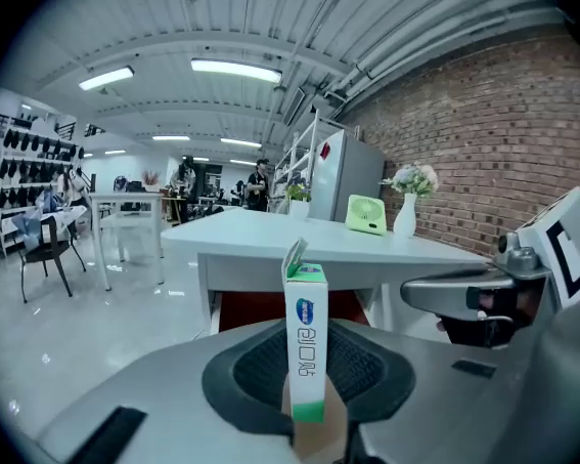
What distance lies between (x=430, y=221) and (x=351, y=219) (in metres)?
0.970

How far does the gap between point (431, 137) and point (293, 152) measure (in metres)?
1.956

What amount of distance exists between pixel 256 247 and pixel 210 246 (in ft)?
0.186

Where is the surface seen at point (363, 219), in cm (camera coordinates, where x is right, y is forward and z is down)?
(24.0, 47.1, -4.2)

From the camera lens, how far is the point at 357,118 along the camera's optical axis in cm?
178.5

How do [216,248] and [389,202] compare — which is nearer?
[216,248]

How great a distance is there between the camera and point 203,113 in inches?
114.82

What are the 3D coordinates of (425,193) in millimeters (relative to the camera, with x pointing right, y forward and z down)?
(607, 546, -187)

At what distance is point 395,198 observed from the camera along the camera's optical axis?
4.105 feet

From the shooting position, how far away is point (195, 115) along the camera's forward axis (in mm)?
2974

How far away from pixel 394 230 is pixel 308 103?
103.00 inches

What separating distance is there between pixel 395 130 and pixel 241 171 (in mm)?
3924

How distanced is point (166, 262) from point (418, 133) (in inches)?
116.25

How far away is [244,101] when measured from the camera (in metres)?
2.640

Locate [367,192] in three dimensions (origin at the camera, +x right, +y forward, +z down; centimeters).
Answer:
(72.9, 133.8, -38.7)

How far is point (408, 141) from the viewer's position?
1080 millimetres

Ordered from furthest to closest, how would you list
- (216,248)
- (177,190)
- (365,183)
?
(177,190) > (365,183) > (216,248)

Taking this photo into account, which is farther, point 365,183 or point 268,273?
point 365,183

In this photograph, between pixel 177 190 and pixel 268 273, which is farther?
pixel 177 190

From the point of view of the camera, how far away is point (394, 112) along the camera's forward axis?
46.96 inches

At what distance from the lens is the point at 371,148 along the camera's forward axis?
124.1 cm

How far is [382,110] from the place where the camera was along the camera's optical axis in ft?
4.437

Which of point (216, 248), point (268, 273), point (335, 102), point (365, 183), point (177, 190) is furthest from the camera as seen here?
point (177, 190)
